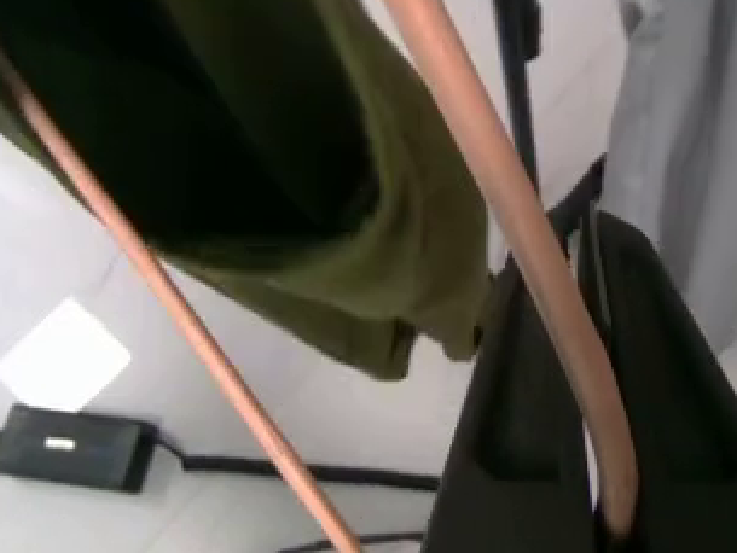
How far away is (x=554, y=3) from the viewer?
1.339m

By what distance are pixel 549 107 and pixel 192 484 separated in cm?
79.2

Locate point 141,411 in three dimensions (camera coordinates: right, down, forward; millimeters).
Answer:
(-319, 192, 1196)

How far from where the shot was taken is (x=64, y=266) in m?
1.322

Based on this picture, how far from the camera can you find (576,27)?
4.301ft

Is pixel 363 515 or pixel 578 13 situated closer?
pixel 363 515

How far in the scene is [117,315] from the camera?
4.167 feet

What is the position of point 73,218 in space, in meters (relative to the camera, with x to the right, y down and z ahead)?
(-0.468, -0.097, 1.356)

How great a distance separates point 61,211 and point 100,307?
19.8 centimetres

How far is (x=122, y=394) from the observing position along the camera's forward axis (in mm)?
1212

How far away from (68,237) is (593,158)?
85.0 cm

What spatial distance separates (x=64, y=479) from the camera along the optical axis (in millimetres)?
1129

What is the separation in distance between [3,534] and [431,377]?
61.4 cm

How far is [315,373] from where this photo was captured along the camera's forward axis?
3.829 feet

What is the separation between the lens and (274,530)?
1089mm

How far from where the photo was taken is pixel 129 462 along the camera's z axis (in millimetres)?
1120

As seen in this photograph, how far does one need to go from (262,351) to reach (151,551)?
11.97 inches

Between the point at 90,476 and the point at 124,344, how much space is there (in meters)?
0.209

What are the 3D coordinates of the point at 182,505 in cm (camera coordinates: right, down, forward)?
(-24.7, 31.1, 112.7)
